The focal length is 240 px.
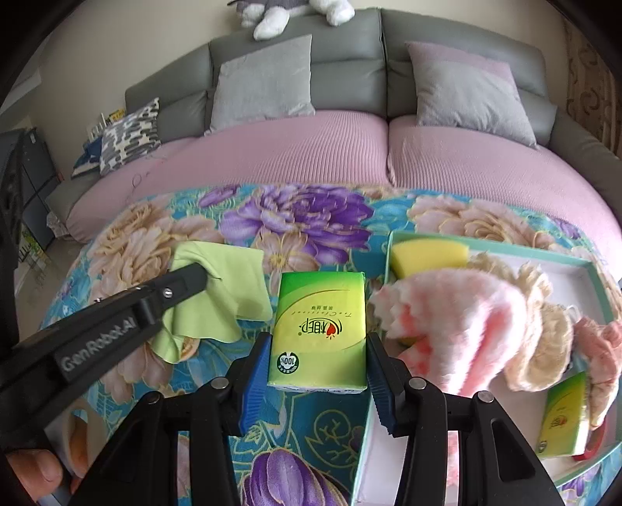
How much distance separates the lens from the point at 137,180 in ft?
1.931

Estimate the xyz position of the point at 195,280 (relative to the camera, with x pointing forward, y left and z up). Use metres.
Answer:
(0.129, 0.071, -0.003)

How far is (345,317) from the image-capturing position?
0.115m

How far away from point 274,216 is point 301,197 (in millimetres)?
51

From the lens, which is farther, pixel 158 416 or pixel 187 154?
pixel 187 154

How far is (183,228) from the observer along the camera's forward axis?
318mm

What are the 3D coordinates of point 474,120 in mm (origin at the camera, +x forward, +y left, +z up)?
(445, -440, 427)

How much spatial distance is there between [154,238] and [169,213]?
0.066 metres

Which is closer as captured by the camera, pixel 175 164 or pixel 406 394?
pixel 406 394

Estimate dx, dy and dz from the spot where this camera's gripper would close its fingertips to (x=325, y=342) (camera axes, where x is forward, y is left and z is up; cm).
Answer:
(-2.0, -0.4, 0.5)

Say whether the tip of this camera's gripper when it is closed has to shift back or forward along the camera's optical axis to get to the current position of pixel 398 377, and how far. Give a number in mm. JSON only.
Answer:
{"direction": "back", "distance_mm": 48}

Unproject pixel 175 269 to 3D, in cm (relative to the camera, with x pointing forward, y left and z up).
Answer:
(12.6, 8.4, 0.4)

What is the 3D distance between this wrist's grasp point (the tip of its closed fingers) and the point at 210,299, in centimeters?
7.4

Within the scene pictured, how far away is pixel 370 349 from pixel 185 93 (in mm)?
1347

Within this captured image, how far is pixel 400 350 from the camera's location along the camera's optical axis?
6.33 inches

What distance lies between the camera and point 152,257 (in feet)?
0.944

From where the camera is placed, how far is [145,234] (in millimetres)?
324

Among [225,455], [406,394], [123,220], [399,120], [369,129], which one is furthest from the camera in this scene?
[399,120]

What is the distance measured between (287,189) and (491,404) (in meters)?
0.351

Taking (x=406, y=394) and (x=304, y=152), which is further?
(x=304, y=152)

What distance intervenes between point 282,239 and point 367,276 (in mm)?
108

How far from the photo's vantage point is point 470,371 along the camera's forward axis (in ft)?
0.310

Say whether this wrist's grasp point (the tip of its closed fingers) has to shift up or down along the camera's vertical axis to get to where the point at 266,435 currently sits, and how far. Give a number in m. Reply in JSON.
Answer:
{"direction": "down", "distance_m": 0.082}

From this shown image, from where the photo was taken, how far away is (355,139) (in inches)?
18.48

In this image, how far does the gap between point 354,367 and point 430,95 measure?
724 mm

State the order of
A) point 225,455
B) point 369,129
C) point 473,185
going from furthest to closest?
1. point 369,129
2. point 473,185
3. point 225,455

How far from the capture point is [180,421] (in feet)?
0.202
